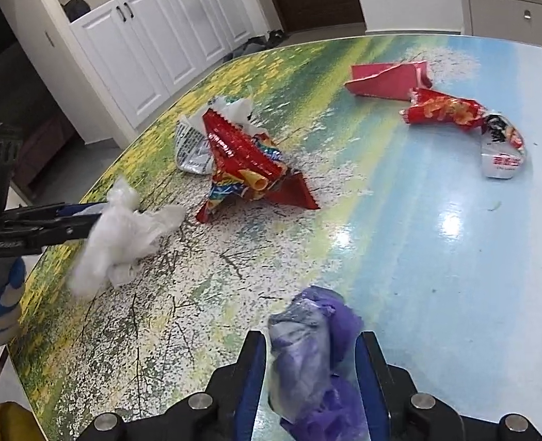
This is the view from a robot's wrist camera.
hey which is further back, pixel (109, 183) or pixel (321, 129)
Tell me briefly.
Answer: Pixel (109, 183) is further.
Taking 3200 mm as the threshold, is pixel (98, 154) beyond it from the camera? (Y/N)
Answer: N
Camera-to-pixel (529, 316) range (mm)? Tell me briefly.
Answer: Approximately 101 mm.
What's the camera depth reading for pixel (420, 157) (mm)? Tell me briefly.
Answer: Estimated at 192 mm.
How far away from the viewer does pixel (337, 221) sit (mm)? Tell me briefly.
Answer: Somewhere near 182 mm.
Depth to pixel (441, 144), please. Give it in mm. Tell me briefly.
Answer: Looks like 194 mm.
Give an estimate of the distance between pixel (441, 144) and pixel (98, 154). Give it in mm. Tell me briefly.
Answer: Roughly 2455 mm in a straight line.
